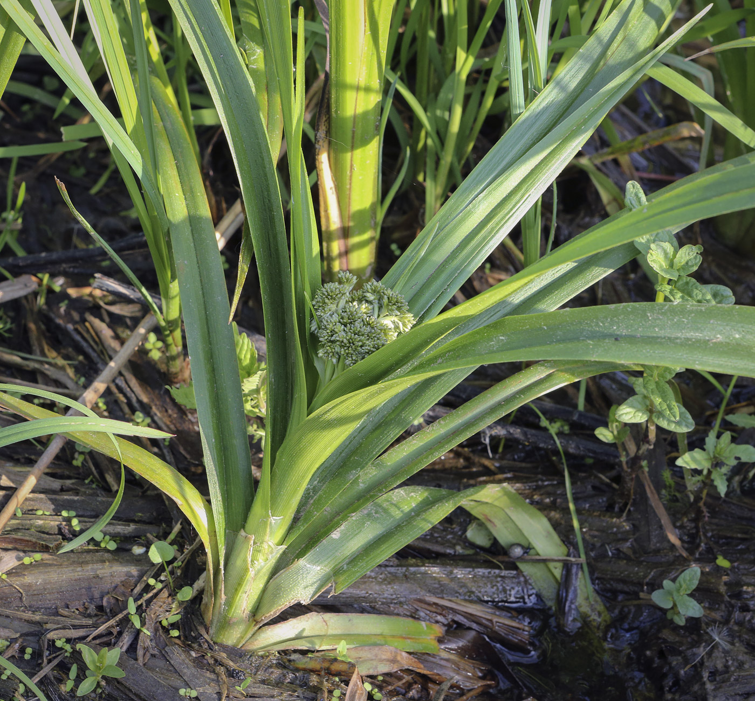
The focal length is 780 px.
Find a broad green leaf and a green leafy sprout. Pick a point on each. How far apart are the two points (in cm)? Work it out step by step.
Broad green leaf: pixel (205, 320), depth ≈ 43.3 cm
Green leafy sprout: pixel (655, 402), depth ≈ 45.5 cm
Gap in the image plane ≈ 26.4 cm
Depth gap = 45.5 − 43.3 = 2.2 cm
Straight-line distance = √(gap in the image plane² + depth gap²) = √(26.4² + 2.2²) = 26.5 cm
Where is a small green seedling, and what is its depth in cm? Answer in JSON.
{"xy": [674, 262], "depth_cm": 44.9}
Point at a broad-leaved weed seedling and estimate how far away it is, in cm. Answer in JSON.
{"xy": [679, 597], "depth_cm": 48.3}
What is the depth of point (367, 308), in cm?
40.9
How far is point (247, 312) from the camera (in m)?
0.646
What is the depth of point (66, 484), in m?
0.522
